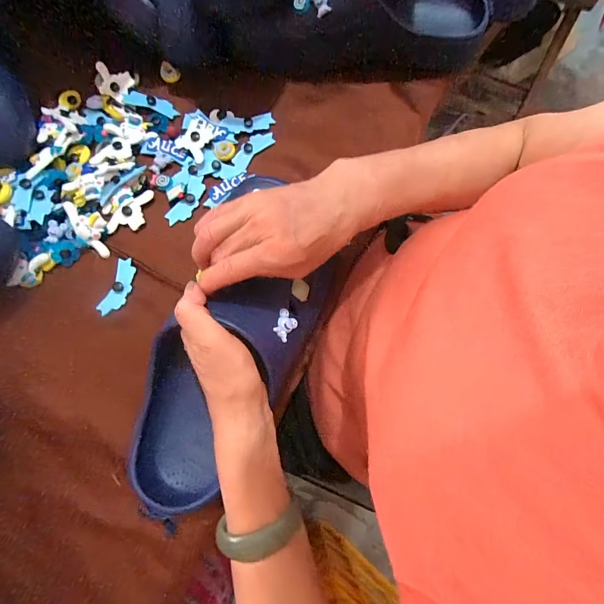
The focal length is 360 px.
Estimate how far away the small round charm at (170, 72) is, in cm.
43.9
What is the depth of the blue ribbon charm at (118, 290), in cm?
37.5
